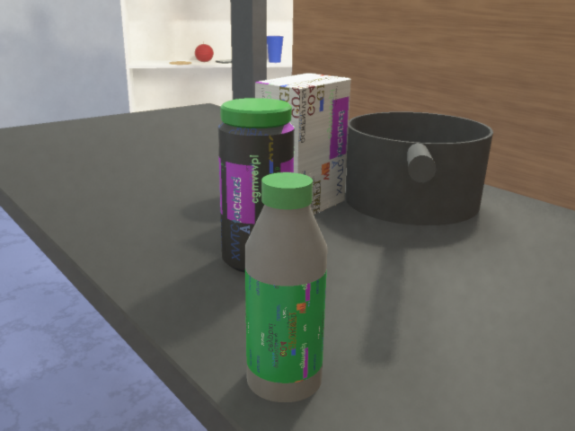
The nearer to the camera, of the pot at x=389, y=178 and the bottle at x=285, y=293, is the bottle.
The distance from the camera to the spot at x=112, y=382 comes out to 1468 millimetres.
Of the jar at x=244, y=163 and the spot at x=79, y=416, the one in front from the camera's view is the jar at x=244, y=163.
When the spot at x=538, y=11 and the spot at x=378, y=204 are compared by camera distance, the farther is the spot at x=538, y=11.
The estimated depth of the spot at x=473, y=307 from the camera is 488 millimetres.
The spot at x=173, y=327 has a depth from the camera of 453 millimetres.
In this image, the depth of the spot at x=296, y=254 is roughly 338 millimetres.
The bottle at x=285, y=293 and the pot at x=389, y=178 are 334 millimetres apart.
